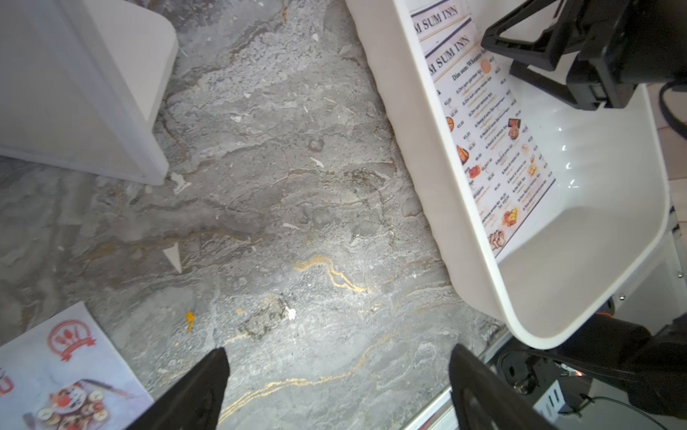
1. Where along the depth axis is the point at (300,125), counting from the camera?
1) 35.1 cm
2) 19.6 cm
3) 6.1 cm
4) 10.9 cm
2)
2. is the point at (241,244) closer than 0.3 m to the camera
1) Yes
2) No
1)
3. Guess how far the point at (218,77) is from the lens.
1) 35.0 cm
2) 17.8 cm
2)
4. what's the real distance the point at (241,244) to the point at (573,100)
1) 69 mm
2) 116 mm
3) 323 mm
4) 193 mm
3)
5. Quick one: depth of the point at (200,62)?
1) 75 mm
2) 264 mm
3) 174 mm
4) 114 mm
3)
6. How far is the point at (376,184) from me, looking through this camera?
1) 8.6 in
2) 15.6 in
1)
